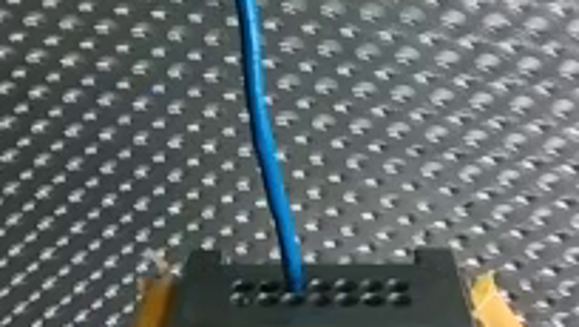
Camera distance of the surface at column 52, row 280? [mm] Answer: 524
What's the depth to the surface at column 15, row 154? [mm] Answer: 499
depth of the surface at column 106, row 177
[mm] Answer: 491
